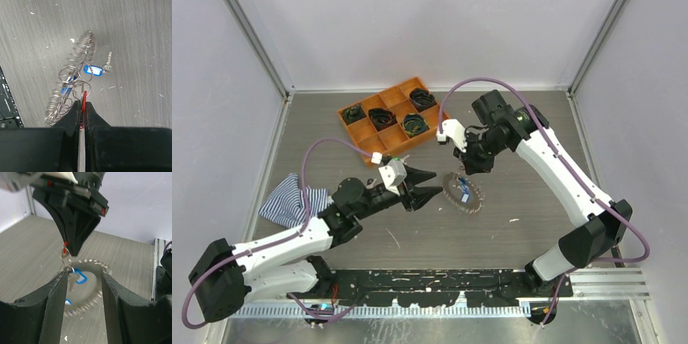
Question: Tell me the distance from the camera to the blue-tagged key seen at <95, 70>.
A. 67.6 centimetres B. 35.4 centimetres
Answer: B

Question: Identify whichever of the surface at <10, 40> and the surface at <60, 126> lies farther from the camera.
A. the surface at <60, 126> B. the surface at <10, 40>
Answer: B

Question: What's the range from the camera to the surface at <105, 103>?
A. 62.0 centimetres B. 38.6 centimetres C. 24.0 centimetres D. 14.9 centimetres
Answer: B

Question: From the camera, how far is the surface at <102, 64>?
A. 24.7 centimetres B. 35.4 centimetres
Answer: B

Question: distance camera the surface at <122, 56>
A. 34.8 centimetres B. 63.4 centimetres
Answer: A

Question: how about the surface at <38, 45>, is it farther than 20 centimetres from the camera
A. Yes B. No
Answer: A

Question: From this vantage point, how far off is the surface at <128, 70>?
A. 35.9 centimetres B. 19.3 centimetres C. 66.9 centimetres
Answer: A

